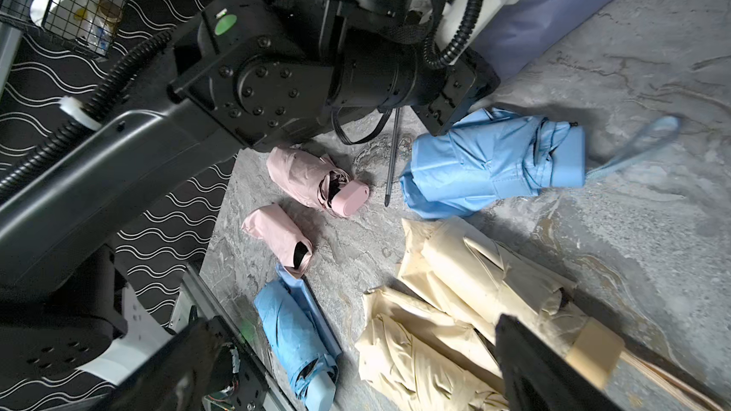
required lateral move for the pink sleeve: left
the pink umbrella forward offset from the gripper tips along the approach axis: 299 millimeters
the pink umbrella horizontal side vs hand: left
